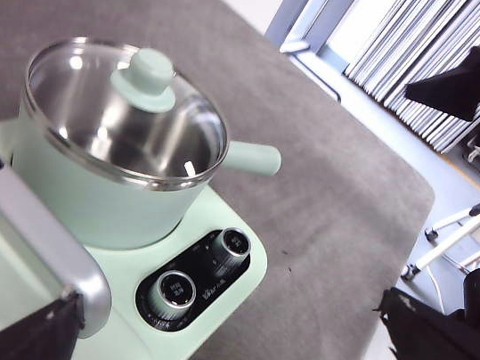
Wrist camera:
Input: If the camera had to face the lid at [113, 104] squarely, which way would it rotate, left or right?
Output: Left
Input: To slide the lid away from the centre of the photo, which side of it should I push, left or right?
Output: Right
